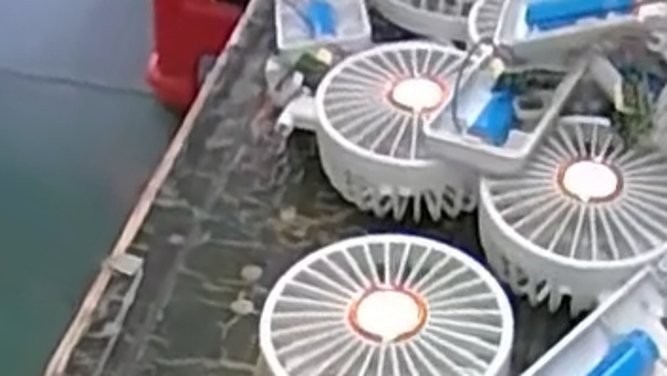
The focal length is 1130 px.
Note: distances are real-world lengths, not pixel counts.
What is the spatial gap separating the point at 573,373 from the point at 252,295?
0.14 m

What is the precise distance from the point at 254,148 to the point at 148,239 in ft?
0.24

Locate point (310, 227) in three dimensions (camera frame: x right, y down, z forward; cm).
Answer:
(-0.9, 1.7, 50.4)

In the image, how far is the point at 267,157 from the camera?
541mm

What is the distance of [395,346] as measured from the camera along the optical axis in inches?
15.44

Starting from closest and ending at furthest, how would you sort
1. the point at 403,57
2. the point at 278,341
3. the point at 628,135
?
the point at 278,341
the point at 628,135
the point at 403,57

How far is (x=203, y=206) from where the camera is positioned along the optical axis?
514mm

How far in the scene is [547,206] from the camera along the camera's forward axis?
45.2cm

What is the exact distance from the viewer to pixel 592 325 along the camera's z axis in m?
0.41

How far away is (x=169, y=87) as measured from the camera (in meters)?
1.82

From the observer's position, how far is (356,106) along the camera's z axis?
20.04 inches

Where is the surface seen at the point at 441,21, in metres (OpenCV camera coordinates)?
(0.056, -0.086, 0.585)

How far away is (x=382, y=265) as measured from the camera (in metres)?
0.43

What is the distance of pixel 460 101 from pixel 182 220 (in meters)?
0.13

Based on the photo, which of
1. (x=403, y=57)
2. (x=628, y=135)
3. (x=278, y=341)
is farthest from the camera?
(x=403, y=57)

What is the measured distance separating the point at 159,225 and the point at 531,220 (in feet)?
0.53

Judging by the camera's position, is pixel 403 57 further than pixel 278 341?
Yes

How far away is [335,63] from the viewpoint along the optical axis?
0.53 m

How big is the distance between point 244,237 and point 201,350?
0.215ft

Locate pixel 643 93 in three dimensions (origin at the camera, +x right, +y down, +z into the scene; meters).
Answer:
(0.129, -0.040, 0.460)

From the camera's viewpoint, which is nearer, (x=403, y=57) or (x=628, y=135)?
(x=628, y=135)

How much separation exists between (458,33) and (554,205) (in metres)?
0.15
